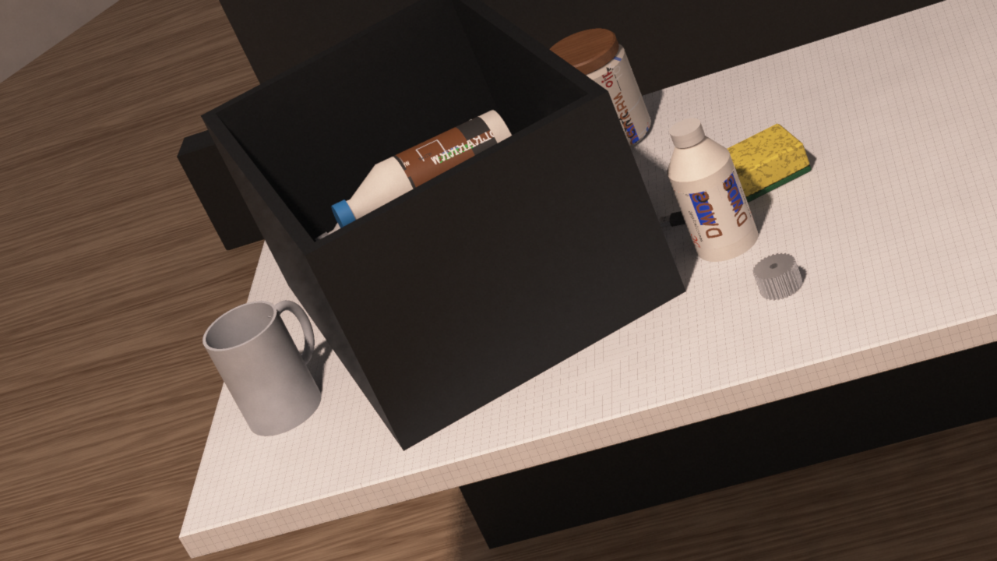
Please tell me the depth of the sponge at <768, 160> as seen from the camera. Report lengths in m.
Answer:
Roughly 1.85 metres
Give me the depth of point <15, 220>. Report lengths in m.
Answer:
Roughly 4.39 metres
Find which of the mug at <265, 365> and point <593, 520> lies farther from the camera.
Answer:
Point <593, 520>
What's the 3D distance the mug at <265, 365> to the gear at <777, 276> (m)?
Answer:
Roughly 0.48 metres
How much is the distance from the bottle at <709, 194> to the sponge at <768, 160> (m)?
Answer:
Roughly 0.12 metres
I want to know how far the bottle at <709, 194> is from the camera. Report lengths in m.
Answer:
Roughly 1.75 metres
How far into the scene is the gear at <777, 276>, counting from the camera (m)?
Answer:
Roughly 1.69 metres
